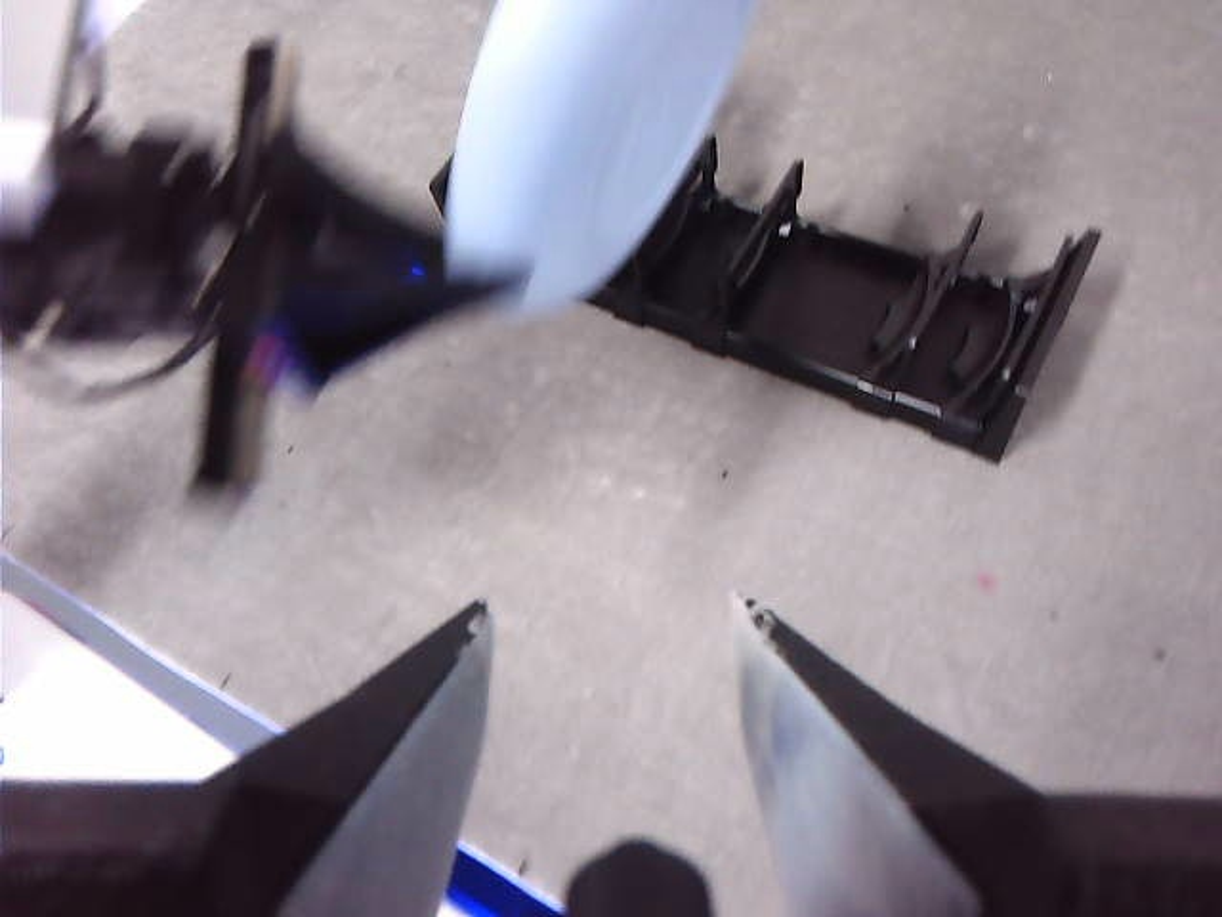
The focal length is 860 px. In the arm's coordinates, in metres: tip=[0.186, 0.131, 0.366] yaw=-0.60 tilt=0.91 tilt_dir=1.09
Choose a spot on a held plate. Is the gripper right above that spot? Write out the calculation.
Held plate: at (583, 134)
Spot straight below the gripper: (722, 856)
Gap right in the image ≈ -0.029 m
Gap up in the image ≈ 0.212 m
Image right, in the arm's axes = (cos(yaw), sin(yaw)) = (cos(-0.60), sin(-0.60)) = (0.825, -0.565)
Image up, in the arm's axes = (-sin(yaw), cos(yaw)) = (0.565, 0.825)
Move = gap right × image right + gap up × image up = -0.029 × (0.825, -0.565) + 0.212 × (0.565, 0.825) = (0.096, 0.191) m
Target = tip + move = (0.186, 0.131) + (0.096, 0.191) = (0.282, 0.322) m
Distance to move = √(0.096² + 0.191²) = 0.214 m
Lined up (within 0.02 m)? 0.214 ≥ 0.02, so no
